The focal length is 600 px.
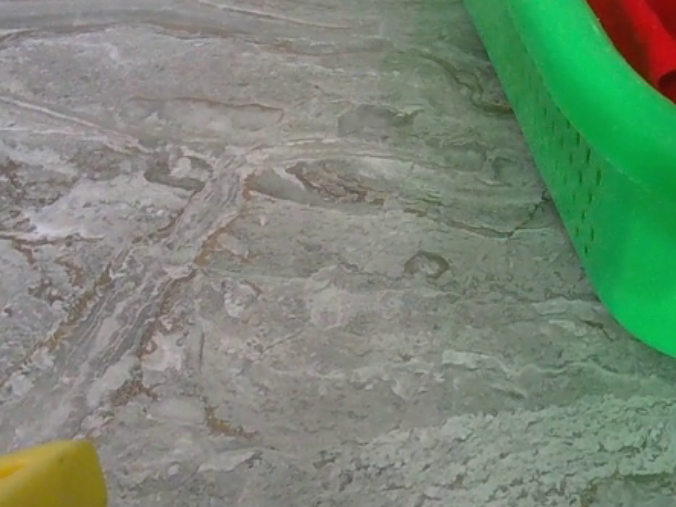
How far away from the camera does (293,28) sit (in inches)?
11.67

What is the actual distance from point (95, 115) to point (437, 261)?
161 millimetres

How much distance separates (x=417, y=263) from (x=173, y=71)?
0.15 metres

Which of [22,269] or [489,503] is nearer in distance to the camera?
[489,503]

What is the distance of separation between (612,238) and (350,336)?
82 mm

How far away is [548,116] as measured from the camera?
7.06 inches

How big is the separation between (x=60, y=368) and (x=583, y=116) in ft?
0.53

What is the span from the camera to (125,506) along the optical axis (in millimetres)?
158

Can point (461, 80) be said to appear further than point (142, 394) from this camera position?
Yes

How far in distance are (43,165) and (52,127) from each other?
0.02 m

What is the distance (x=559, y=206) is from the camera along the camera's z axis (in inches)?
7.59

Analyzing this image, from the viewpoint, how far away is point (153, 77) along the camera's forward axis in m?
0.28

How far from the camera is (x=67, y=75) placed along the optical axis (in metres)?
0.28

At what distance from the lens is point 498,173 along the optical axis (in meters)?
0.22

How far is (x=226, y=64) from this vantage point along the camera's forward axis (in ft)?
0.92

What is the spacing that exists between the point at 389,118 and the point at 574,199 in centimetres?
9.9

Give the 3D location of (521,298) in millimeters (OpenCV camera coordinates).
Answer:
(59, 15, 189)

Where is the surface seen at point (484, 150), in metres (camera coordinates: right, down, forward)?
(0.058, -0.041, 0.233)

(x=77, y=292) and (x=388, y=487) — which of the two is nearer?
(x=388, y=487)

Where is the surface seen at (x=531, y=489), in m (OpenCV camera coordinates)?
(0.051, 0.061, 0.152)

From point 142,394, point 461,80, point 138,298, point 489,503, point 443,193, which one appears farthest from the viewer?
point 461,80

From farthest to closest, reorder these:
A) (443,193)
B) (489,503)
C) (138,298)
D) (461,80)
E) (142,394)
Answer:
(461,80), (443,193), (138,298), (142,394), (489,503)

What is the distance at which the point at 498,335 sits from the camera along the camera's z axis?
181mm
